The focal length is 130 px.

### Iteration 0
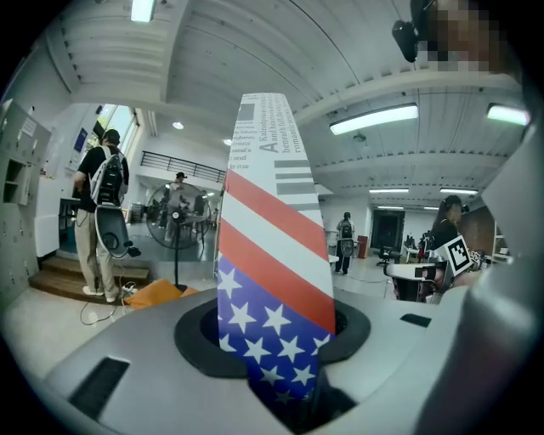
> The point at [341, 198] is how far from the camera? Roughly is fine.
about 19 ft
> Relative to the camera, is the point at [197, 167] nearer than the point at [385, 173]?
no
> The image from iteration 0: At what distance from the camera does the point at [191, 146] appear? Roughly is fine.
about 21 ft
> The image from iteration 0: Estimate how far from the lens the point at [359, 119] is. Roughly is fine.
about 4 ft

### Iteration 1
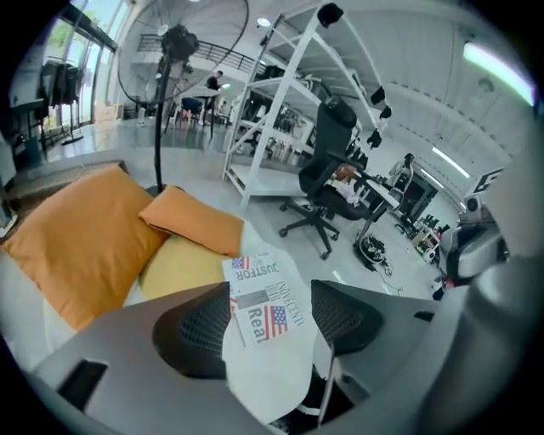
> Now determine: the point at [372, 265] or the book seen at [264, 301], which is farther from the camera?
the point at [372, 265]
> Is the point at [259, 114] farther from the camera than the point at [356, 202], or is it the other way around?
the point at [259, 114]
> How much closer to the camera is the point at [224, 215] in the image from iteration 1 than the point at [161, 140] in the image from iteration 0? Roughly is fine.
16 ft
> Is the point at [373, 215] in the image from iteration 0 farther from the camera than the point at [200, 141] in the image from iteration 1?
yes
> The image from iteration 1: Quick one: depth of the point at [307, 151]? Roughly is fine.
about 4 ft
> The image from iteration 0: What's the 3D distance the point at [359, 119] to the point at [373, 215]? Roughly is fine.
about 20 ft
